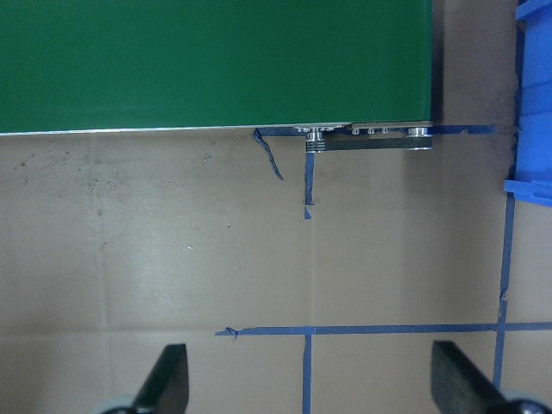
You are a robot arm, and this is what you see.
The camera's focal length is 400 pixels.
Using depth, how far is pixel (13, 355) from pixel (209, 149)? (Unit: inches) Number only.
13.9
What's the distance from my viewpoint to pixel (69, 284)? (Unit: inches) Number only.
18.9
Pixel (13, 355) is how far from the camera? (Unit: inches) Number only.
19.3
